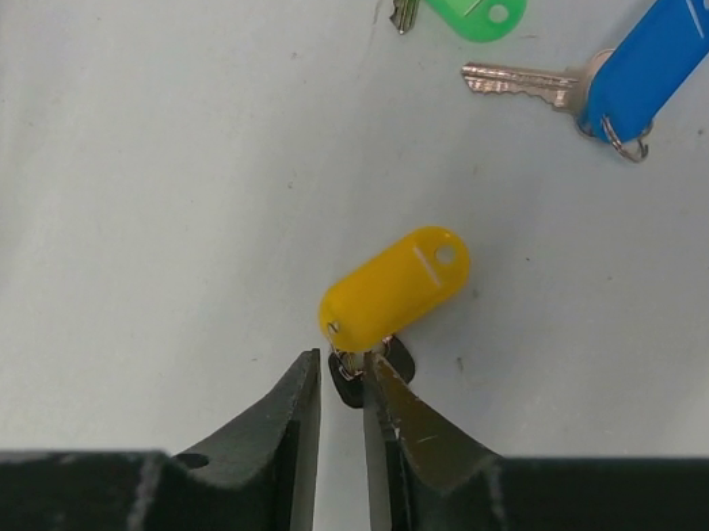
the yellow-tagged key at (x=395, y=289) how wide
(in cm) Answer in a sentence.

Measured across, the yellow-tagged key at (x=395, y=289) comes to 2.2cm.

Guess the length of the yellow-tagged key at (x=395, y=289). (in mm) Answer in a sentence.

The estimated length of the yellow-tagged key at (x=395, y=289) is 49mm.

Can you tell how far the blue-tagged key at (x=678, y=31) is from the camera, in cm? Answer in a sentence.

Seen from the camera, the blue-tagged key at (x=678, y=31) lies at a depth of 12.9cm.

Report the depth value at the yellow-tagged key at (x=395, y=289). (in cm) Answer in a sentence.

The estimated depth of the yellow-tagged key at (x=395, y=289) from the camera is 15.6cm.

